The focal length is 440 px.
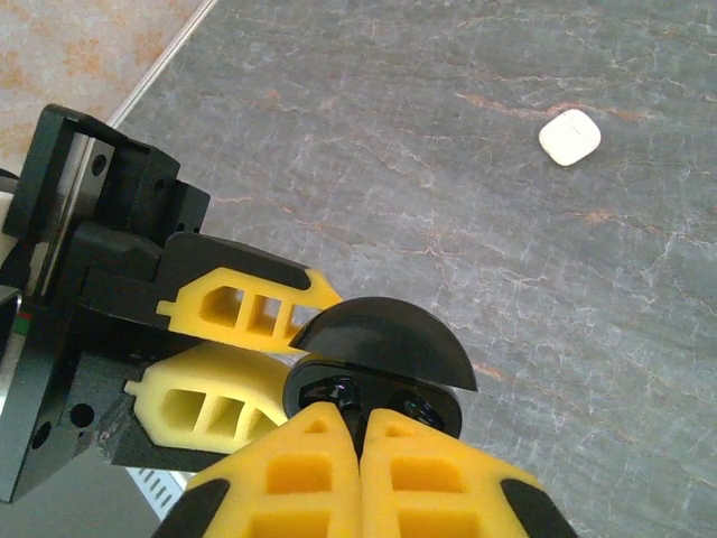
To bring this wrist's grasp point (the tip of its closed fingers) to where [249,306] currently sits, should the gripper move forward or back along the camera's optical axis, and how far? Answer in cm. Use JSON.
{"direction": "forward", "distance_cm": 3.4}

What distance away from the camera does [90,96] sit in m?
0.63

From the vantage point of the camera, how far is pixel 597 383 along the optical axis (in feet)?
1.20

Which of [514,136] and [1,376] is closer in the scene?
[1,376]

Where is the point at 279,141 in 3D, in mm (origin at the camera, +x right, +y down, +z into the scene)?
(-97, -143, 507)

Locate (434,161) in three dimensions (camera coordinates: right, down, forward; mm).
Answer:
(73, -106, 447)

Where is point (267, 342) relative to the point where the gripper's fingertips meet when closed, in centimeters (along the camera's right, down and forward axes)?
(-2.8, -1.3, 3.5)

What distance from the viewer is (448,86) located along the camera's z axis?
0.46 m

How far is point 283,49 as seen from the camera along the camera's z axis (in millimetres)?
532

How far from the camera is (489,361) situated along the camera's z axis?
15.55 inches

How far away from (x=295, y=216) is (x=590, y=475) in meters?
0.37

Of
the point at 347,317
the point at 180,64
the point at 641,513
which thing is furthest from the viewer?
the point at 180,64

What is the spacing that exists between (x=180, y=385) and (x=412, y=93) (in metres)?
0.42

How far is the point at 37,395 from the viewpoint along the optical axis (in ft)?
0.40

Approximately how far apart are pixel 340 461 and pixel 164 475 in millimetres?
496

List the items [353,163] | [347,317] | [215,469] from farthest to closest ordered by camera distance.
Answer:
[353,163]
[347,317]
[215,469]

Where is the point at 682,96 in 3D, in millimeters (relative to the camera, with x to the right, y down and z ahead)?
(287, -151, 390)

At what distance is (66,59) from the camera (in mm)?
577

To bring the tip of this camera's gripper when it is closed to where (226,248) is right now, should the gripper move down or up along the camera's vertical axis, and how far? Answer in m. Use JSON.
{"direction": "up", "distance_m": 0.040}

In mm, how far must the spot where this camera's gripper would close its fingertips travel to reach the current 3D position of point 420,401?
23

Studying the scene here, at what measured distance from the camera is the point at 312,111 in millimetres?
503

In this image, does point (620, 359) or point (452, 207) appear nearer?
point (620, 359)

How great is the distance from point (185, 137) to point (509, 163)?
0.39 metres

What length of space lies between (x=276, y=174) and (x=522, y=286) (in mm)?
292

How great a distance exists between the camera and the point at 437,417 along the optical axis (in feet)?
0.37

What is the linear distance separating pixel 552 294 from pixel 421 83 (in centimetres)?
25.7

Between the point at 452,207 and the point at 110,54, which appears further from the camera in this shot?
the point at 110,54
